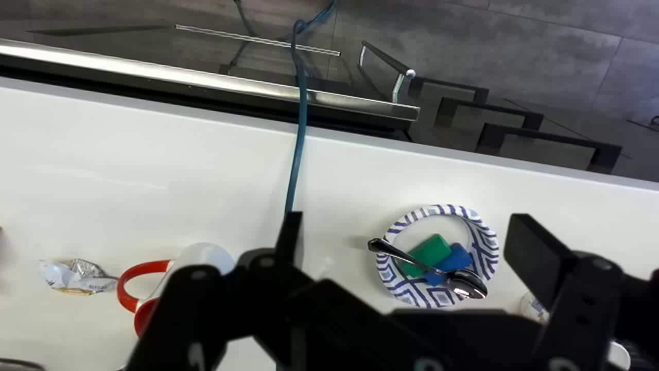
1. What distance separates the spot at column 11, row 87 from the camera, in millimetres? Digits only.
408
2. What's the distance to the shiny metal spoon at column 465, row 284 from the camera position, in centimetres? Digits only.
47
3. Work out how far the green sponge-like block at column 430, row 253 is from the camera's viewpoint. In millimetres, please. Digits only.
476
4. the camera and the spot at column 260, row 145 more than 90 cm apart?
No.
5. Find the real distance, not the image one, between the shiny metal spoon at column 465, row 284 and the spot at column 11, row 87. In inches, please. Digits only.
22
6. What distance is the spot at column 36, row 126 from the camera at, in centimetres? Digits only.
42
